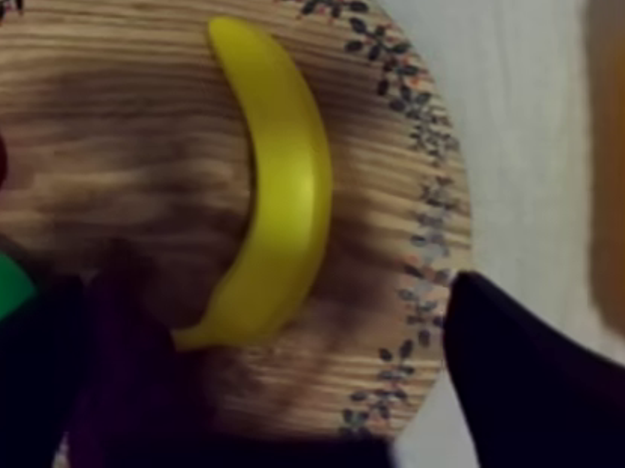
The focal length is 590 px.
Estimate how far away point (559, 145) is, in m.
0.270
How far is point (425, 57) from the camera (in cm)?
26.6
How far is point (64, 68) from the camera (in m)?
0.253
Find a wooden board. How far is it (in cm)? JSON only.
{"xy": [60, 44], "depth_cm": 25.1}
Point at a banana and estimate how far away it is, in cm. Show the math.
Position in the image: (261, 289)
Edge pixels: (244, 344), (278, 42)
Apparent span = sqrt((278 - 244)^2 + (344 - 42)^2) = 304 px
Actual span: about 12.7 cm
Distance from the camera = focal length * actual span / apparent span = 590 * 12.7 / 304 = 24.6 cm
